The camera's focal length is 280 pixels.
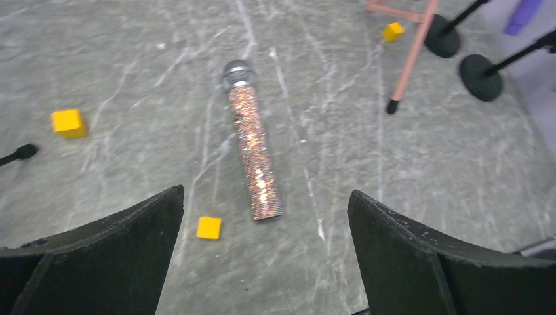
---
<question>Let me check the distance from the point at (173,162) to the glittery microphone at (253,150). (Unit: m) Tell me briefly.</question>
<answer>Roughly 0.108 metres.</answer>
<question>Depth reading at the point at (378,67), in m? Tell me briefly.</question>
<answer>Roughly 0.547 metres from the viewpoint.</answer>
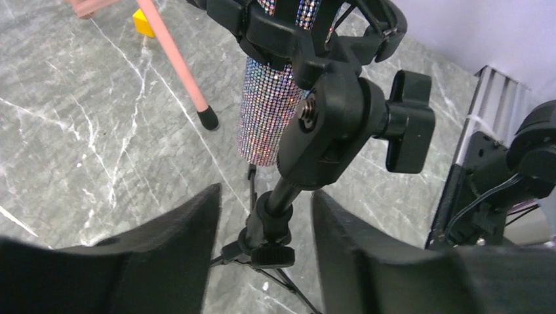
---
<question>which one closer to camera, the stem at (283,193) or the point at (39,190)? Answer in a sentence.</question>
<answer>The stem at (283,193) is nearer the lens.</answer>
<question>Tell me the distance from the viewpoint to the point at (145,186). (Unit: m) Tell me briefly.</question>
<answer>Close to 0.295 metres.</answer>
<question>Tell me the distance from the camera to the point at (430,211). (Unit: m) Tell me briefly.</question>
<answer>About 0.358 metres.</answer>
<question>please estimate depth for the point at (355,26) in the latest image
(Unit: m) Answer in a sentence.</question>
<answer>I'd say 0.509 metres.</answer>
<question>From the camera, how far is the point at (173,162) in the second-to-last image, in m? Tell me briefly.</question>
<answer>Approximately 0.375 metres.</answer>
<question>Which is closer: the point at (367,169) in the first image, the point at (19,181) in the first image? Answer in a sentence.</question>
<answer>The point at (19,181) in the first image is closer.</answer>
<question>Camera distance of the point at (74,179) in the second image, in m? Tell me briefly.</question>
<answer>Estimated at 0.282 metres.</answer>
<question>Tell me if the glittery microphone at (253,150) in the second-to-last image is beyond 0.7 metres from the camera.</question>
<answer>Nope.</answer>
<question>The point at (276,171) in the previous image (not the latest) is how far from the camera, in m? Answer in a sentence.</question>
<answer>The depth is 0.415 metres.</answer>
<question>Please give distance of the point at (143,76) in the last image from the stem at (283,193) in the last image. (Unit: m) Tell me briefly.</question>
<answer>Looks like 0.319 metres.</answer>
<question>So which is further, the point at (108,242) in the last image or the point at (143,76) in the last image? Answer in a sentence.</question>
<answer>The point at (143,76) in the last image, it's more distant.</answer>
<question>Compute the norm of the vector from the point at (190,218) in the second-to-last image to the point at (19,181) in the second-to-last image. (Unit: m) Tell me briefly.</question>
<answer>Around 0.195 metres.</answer>
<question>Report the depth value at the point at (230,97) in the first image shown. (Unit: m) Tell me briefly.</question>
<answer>Depth: 0.400 metres.</answer>
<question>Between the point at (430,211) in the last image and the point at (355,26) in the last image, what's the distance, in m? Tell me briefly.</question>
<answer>Roughly 0.346 metres in a straight line.</answer>
